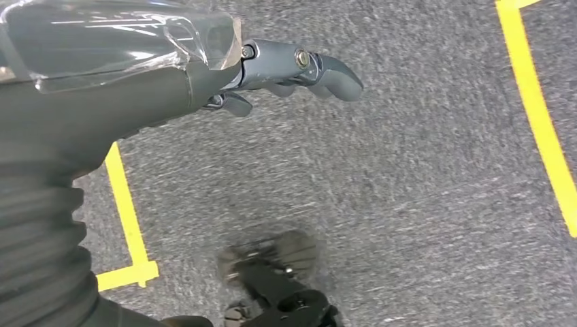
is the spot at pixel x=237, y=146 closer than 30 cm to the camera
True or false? false
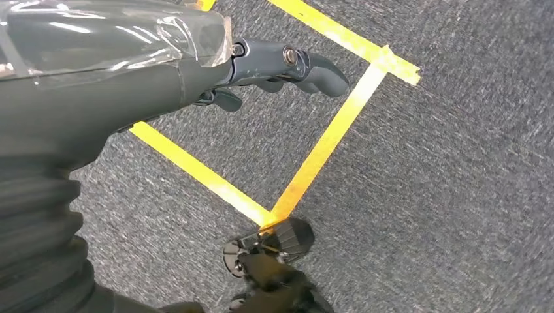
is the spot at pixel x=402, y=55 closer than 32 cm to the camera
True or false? false
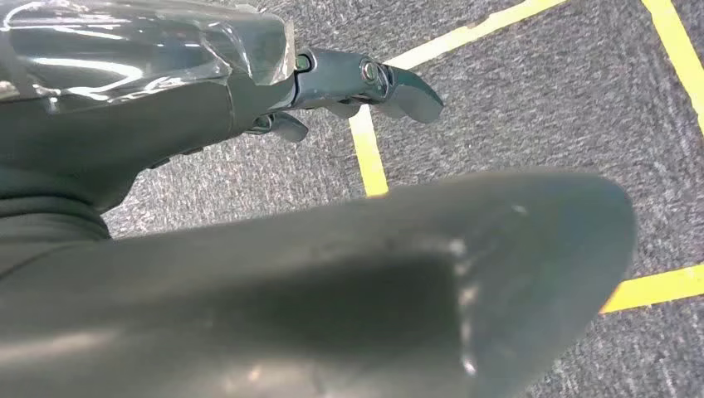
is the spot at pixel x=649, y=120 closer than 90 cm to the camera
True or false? true
